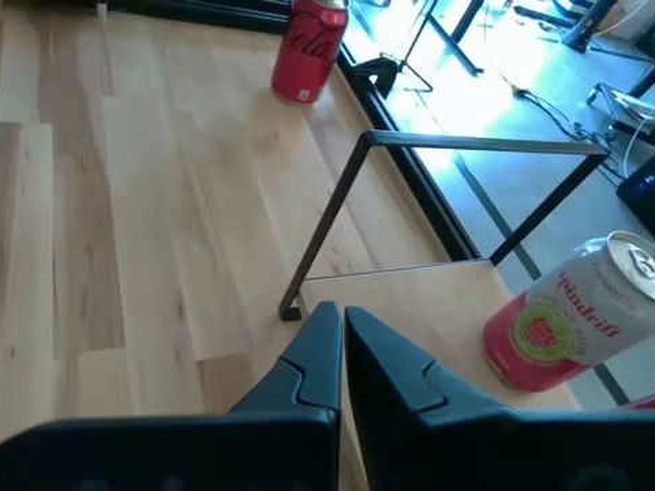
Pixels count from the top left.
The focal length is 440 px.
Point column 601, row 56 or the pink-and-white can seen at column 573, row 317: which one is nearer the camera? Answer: the pink-and-white can seen at column 573, row 317
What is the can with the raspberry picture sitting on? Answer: It is sitting on a small wooden shelf with a dark metal frame.
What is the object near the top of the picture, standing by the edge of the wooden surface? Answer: It is a red Coca-Cola can.
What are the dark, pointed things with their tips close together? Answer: They are the fingers of a gripper.
